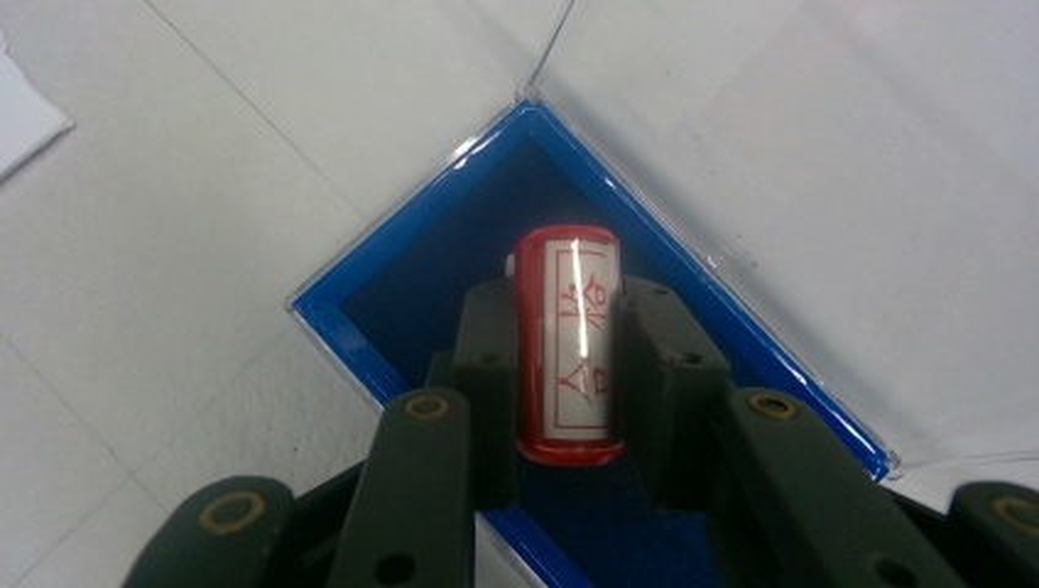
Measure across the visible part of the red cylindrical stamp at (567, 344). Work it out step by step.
True span ≈ 4.3 cm
Edges: (566, 226), (569, 464)
Apparent span = √((569 − 566)² + (464 − 226)²) = 238 px
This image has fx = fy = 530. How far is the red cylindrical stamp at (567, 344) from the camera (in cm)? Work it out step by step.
Depth = focal length × true span / apparent span = 530 × 4.3 / 238 = 9.6 cm
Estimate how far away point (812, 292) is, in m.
0.156
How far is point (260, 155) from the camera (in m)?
0.153
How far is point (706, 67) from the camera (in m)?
0.163
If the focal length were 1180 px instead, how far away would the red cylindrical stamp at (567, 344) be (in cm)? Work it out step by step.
Depth = focal length × true span / apparent span = 1180 × 4.3 / 238 = 21.3 cm
